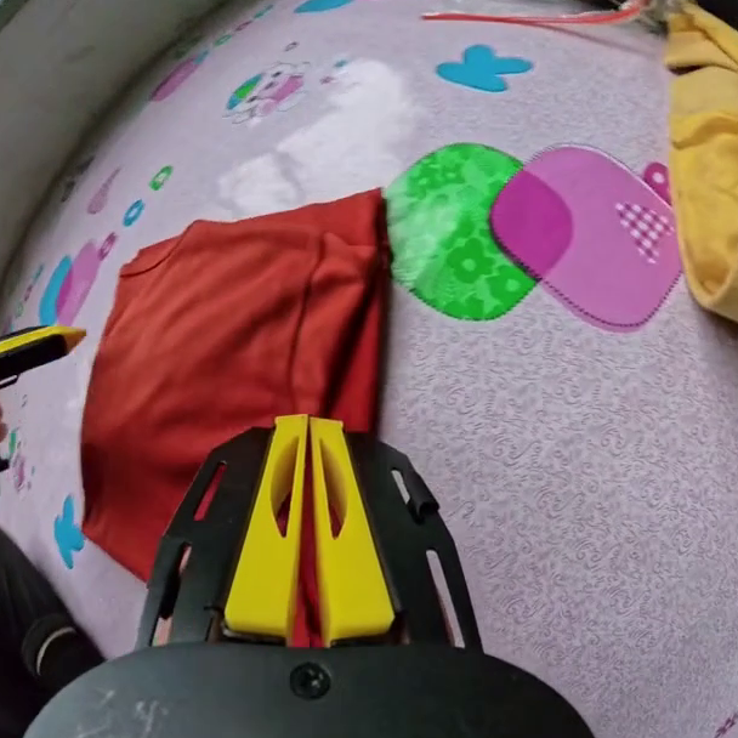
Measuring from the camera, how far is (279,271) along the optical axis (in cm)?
20.4

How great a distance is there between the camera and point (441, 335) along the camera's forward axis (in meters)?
0.193

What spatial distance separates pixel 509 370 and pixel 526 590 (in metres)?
0.117

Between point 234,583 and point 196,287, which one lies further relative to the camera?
point 196,287

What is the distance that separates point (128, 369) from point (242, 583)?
0.243 m

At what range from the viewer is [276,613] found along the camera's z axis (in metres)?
0.051

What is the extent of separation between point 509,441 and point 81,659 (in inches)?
17.66

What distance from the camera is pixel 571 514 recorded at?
0.495 ft

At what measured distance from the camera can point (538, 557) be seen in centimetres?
15.0

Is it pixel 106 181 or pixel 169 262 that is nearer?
pixel 169 262

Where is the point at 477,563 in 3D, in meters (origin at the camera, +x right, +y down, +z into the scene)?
(0.061, 0.100, 0.157)

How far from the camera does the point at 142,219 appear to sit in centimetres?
32.4

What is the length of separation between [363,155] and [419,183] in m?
0.057

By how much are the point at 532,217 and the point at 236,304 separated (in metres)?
0.194

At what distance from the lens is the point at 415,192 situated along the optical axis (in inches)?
8.62

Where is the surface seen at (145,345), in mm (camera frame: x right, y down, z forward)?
(-170, -23, 224)

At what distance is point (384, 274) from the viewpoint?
0.673 ft

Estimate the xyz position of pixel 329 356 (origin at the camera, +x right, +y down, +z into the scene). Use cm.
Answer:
(-2.2, -0.7, 18.6)

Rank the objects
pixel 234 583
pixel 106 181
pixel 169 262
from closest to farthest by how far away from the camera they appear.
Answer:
pixel 234 583 < pixel 169 262 < pixel 106 181

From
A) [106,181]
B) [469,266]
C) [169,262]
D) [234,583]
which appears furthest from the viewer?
[106,181]

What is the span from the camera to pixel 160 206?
1.038ft

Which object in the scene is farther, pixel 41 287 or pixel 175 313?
pixel 41 287

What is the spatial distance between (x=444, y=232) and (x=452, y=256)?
1.8 centimetres
